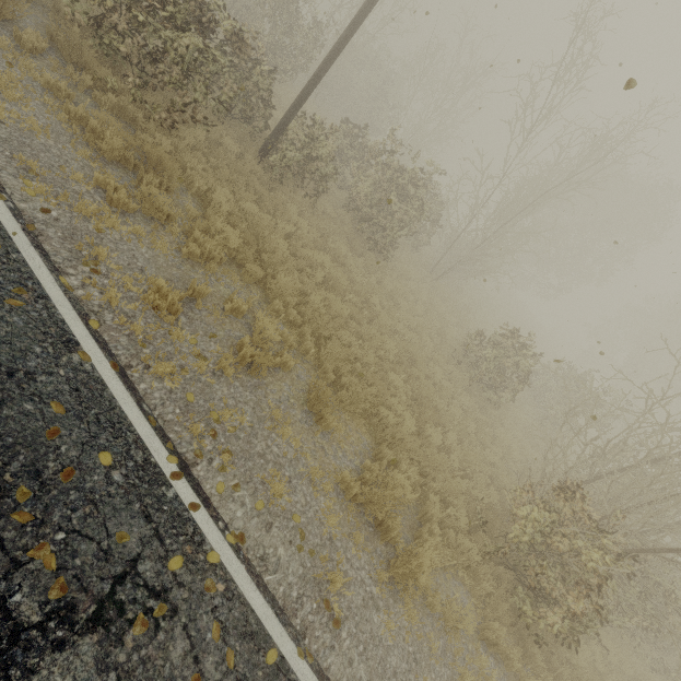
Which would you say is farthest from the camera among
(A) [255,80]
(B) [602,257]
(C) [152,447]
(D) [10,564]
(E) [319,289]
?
(B) [602,257]

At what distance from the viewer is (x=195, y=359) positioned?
525cm

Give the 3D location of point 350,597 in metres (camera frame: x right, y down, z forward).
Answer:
(0.14, 3.50, 4.82)

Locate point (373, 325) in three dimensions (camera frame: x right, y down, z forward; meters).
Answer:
(0.96, -0.46, 10.22)

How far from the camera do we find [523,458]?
12.4 meters

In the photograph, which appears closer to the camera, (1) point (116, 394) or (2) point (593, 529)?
(1) point (116, 394)

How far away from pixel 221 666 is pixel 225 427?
250 centimetres

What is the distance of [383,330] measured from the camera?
10.2 m

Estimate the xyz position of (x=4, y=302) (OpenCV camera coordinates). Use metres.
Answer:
(-3.57, -0.41, 3.72)

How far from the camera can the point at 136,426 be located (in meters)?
3.96

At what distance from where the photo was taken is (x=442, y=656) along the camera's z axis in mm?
5332

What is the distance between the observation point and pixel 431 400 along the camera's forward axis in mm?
9351

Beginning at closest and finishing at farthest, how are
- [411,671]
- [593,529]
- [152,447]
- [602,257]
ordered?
[152,447], [411,671], [593,529], [602,257]

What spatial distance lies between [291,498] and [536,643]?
19.4ft

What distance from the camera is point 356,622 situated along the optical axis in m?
4.67

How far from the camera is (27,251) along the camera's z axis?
4.23 meters

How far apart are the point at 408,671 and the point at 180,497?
395 cm

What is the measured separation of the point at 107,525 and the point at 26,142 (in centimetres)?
583

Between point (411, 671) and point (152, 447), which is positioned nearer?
point (152, 447)

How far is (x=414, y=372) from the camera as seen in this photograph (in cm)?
973

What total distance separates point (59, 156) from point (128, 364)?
3.97m
